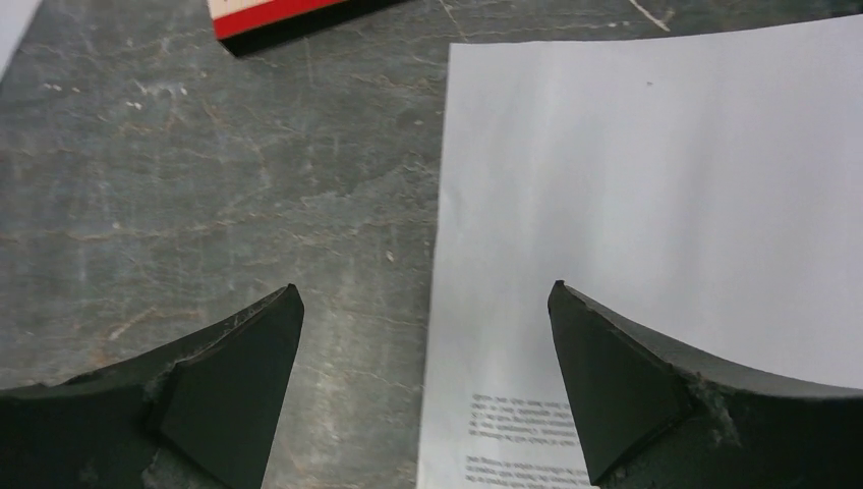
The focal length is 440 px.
Work out how far the gripper fingertips are from the sheet at (651, 167). I need it in cm. 14.4
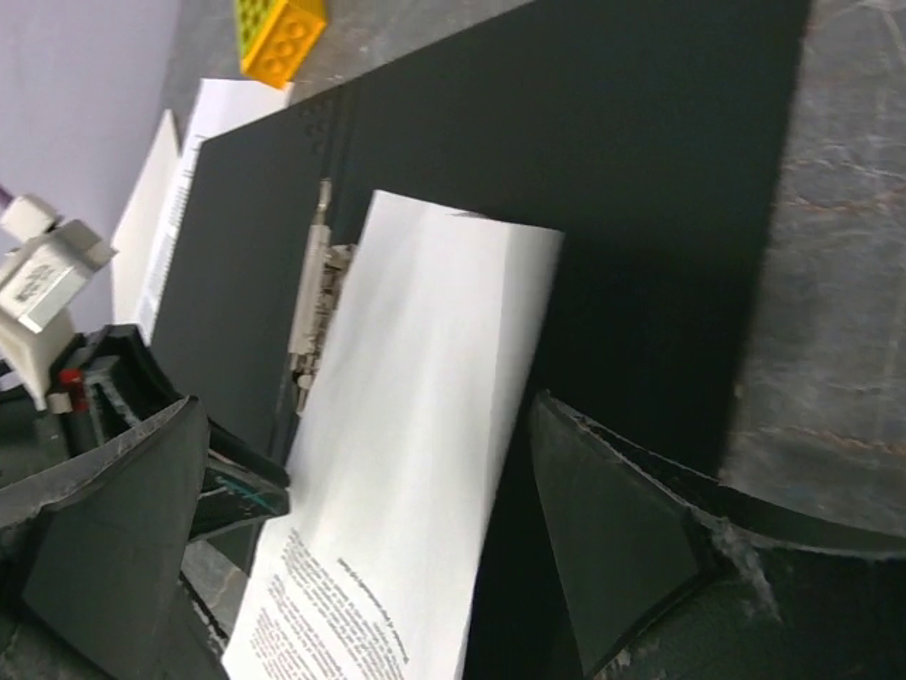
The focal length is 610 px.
Work out how far the gripper fingertips are from the paper at (357, 601). I need it in cm. 16.8
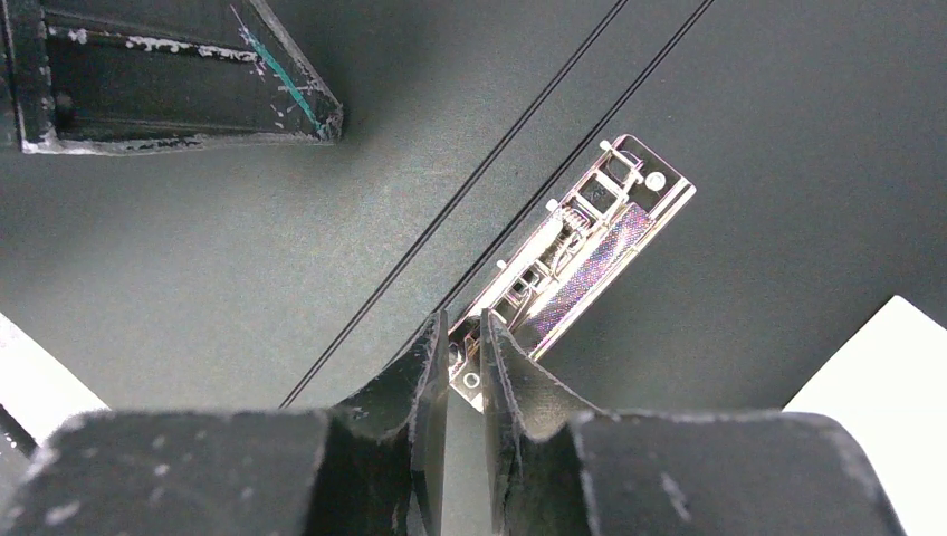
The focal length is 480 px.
Work out how far the gripper fingertips are from the shiny metal clip at (600, 226). I need it in cm. 5.2
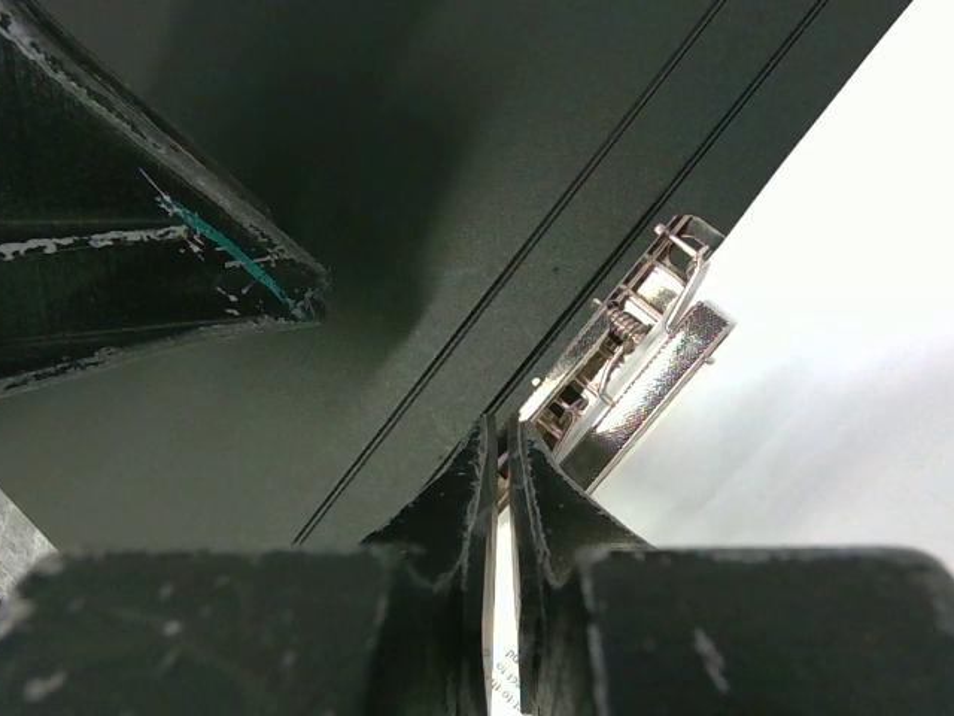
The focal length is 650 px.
Work out how far the gripper fingertips are from the metal clip at (628, 364). I need it in cm. 3.5
